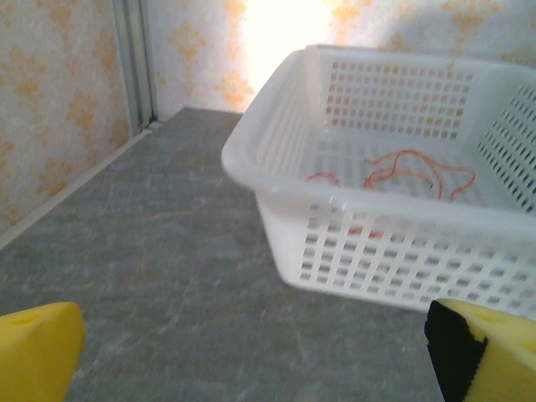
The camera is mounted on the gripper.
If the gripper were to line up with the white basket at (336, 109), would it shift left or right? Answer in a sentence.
In the photo, the white basket at (336, 109) is found to the right of the gripper.
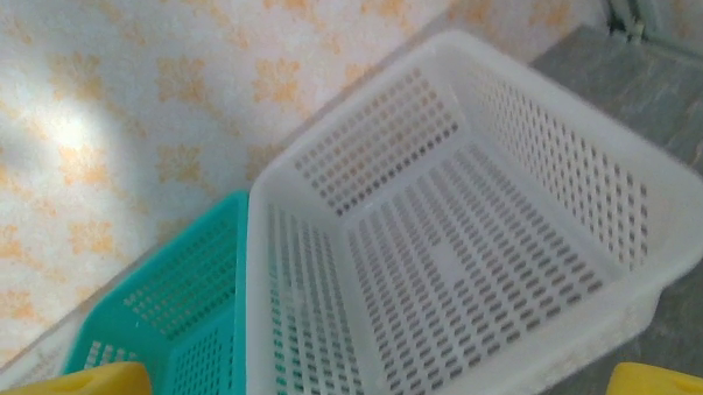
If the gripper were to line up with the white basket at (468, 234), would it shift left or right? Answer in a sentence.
In the photo, the white basket at (468, 234) is found to the right of the gripper.
